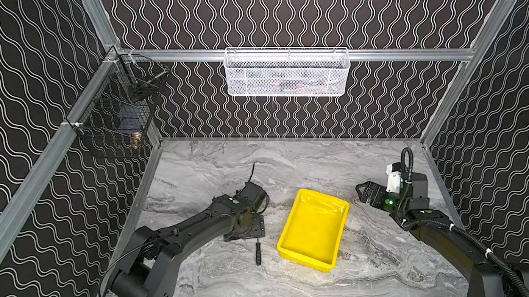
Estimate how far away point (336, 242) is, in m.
0.86
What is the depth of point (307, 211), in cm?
100.4
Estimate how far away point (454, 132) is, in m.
1.07
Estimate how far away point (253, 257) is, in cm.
90.1
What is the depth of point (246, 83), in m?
0.90
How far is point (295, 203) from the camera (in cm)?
94.7
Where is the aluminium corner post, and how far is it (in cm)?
(469, 69), 97.2 cm
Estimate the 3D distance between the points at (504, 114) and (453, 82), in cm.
26.5
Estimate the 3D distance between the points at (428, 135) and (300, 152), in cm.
55.5
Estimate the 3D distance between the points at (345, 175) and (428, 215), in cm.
48.3
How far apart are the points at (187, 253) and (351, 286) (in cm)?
55.2
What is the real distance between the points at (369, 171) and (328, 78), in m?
0.44
